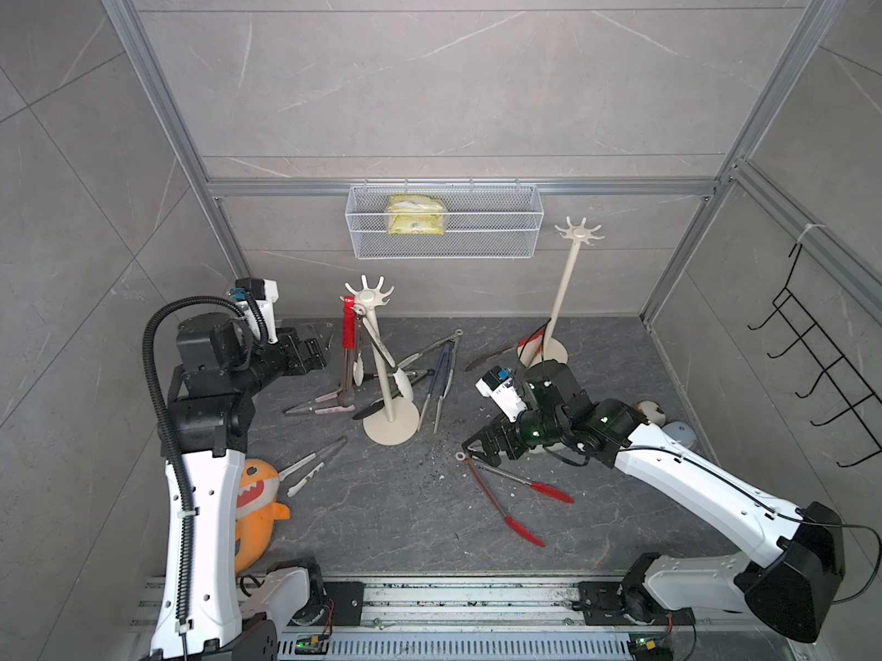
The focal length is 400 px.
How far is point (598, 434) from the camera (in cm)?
52.5
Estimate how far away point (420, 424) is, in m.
0.995
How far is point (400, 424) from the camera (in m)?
0.993
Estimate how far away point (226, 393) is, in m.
0.472
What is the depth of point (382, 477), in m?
0.915
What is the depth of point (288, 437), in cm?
97.8
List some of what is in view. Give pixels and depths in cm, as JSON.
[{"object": "red tipped steel tongs", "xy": [549, 491], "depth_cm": 90.9}, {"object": "white wire mesh basket", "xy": [504, 224], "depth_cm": 90.6}, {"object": "steel tongs with ring", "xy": [457, 332], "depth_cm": 117.6}, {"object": "slim white tipped tongs", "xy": [283, 473], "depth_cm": 90.6}, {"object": "blue handled cream tongs", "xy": [448, 359], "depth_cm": 111.9}]
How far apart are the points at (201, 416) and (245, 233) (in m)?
0.778
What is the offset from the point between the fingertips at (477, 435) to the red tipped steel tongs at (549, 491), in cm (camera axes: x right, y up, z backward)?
18.0, -16.1, -16.3
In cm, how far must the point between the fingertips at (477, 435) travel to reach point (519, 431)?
11.2
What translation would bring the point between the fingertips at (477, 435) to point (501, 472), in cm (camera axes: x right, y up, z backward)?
7.2, -11.7, -16.2
